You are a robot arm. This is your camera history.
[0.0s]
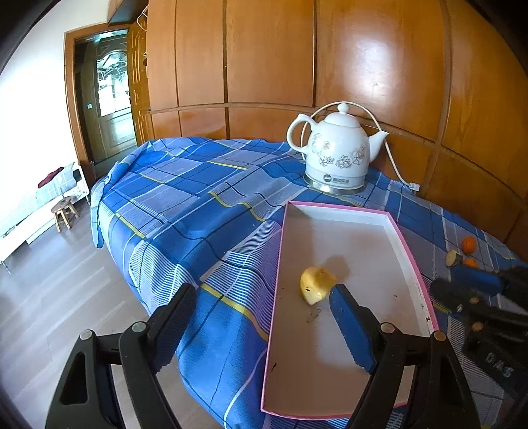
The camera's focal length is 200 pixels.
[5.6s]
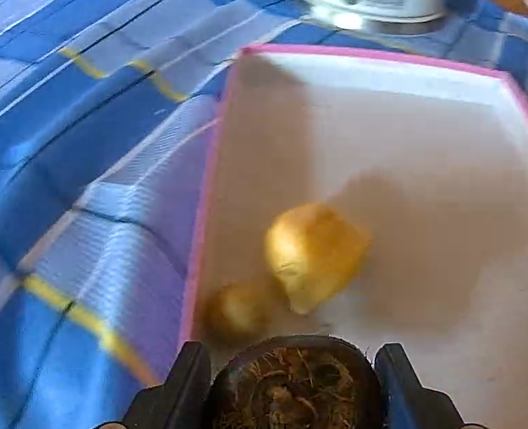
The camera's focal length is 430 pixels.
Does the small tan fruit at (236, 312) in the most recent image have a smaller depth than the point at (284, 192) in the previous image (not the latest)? Yes
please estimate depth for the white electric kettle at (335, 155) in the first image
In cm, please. 36.8 centimetres
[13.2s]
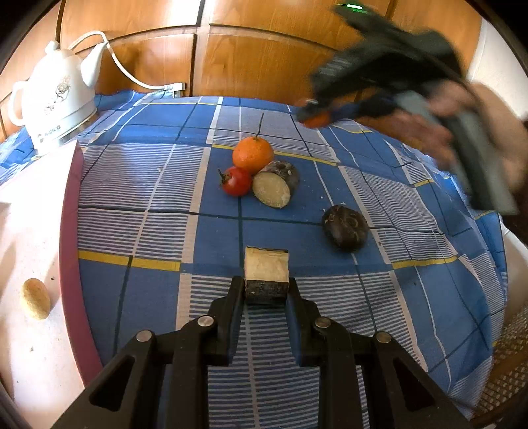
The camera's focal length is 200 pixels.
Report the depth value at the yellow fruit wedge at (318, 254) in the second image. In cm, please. 15.3 centimetres
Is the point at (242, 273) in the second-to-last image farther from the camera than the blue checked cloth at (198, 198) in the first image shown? No
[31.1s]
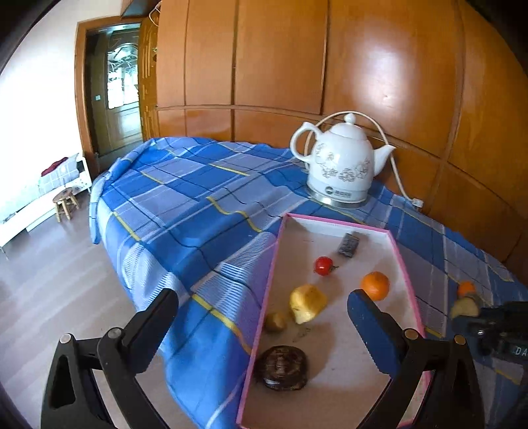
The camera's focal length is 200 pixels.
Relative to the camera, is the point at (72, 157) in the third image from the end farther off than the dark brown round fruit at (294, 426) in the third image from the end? Yes
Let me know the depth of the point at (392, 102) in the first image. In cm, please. 37.3 centimetres
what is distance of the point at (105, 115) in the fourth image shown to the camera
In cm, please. 259.9 centimetres
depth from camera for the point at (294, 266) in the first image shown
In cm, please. 25.5 centimetres
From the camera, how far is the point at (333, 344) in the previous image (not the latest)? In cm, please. 6.2 centimetres
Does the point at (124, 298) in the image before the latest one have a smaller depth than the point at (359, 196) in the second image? Yes
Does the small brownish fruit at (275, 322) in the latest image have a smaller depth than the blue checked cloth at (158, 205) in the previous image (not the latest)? No
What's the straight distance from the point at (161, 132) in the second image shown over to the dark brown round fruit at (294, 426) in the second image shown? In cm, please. 20.0 centimetres
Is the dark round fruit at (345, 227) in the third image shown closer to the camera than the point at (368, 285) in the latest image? Yes
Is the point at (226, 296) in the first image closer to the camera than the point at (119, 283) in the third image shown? No
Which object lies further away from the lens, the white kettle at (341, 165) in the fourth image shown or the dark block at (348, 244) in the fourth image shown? The white kettle
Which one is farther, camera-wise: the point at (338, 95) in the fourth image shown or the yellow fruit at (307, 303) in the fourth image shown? The point at (338, 95) in the fourth image shown
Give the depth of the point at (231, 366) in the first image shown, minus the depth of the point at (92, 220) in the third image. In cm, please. 2.8 centimetres
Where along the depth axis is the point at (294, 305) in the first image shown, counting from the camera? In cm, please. 21.0 centimetres
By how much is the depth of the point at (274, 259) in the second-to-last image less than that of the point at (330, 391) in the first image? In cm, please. 2.0 centimetres
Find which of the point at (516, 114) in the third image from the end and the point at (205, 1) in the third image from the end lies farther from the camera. The point at (205, 1) in the third image from the end
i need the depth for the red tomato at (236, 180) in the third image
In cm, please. 15.9 centimetres
